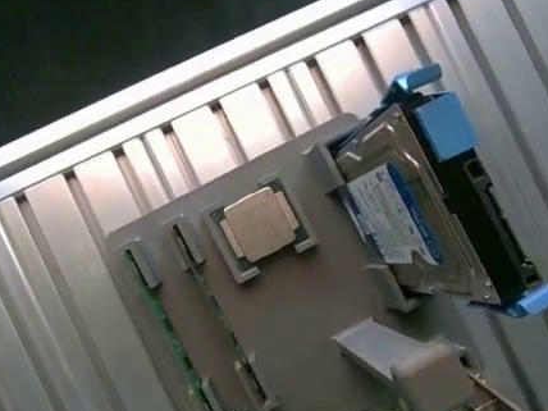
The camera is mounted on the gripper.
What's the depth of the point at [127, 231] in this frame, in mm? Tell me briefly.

Looking through the camera, the point at [127, 231] is about 359 millimeters away.

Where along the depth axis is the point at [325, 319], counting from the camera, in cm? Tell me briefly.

The point at [325, 319] appears at a camera distance of 36.5 centimeters.

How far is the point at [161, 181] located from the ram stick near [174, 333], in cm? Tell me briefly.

The Euclidean distance from the point at [161, 181] to the ram stick near [174, 333] measures 11.2 centimeters.

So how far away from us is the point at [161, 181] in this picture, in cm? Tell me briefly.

From the viewpoint of this photo, the point at [161, 181] is 37.2 centimeters away.

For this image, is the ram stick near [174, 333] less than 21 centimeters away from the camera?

no

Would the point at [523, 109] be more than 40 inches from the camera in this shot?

no

